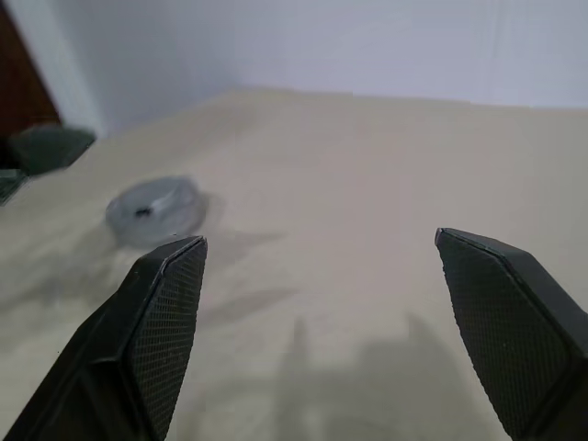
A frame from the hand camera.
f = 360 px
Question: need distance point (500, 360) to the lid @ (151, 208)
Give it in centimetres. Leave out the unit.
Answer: 35.3

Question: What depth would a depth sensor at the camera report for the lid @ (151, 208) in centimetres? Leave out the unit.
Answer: 37.2

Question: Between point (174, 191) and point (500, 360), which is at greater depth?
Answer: point (174, 191)

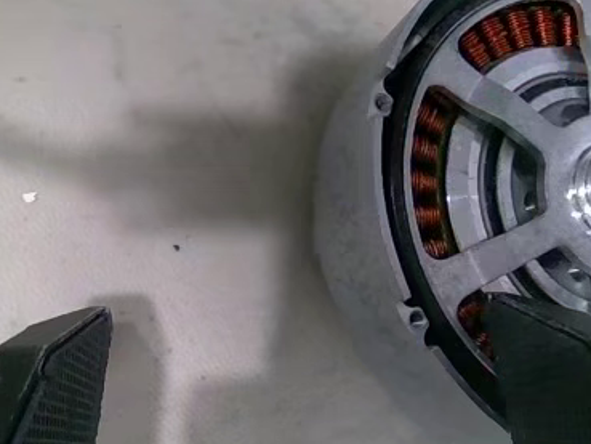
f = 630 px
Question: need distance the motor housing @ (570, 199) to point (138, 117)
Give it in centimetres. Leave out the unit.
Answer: 7.7

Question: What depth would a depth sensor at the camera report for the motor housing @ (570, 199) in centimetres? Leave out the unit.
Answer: 11.1

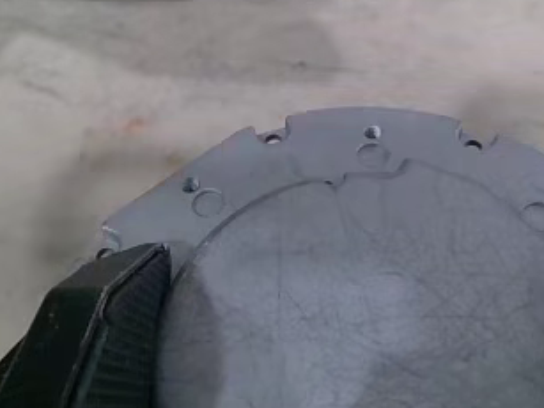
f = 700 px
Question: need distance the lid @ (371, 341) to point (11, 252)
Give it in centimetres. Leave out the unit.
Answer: 8.3

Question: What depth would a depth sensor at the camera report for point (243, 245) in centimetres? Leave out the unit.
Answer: 10.2

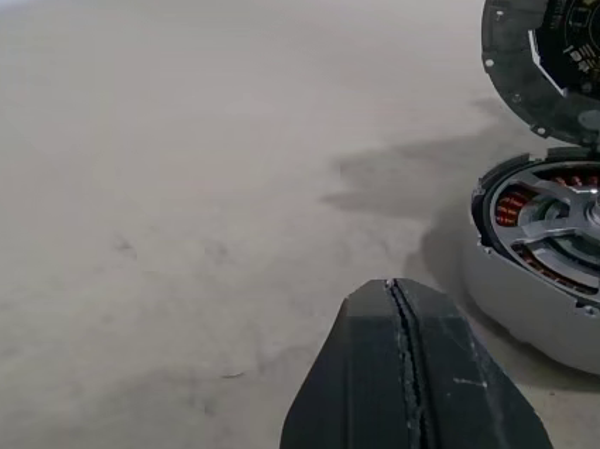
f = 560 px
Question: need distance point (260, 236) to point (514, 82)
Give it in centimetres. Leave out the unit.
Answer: 10.7

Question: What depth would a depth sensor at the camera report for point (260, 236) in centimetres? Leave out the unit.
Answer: 21.6

